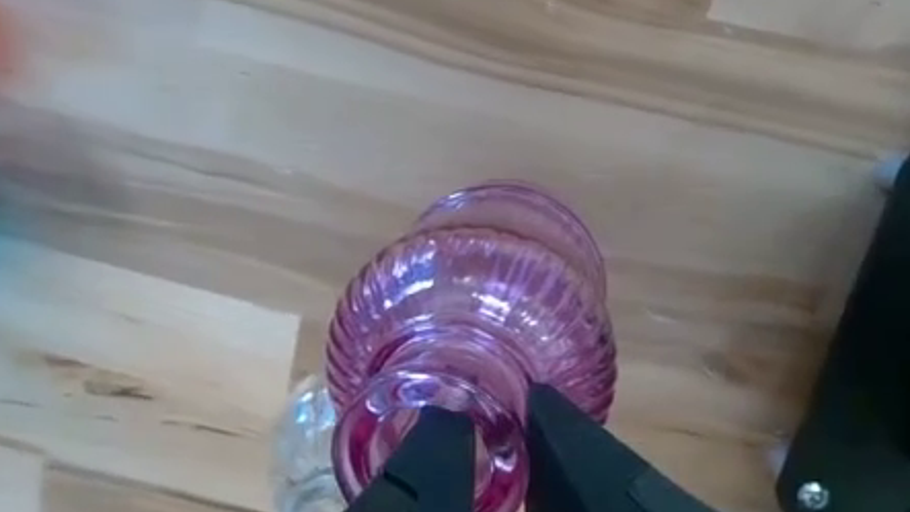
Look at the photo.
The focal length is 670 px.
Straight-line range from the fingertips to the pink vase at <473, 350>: 1.2 cm.
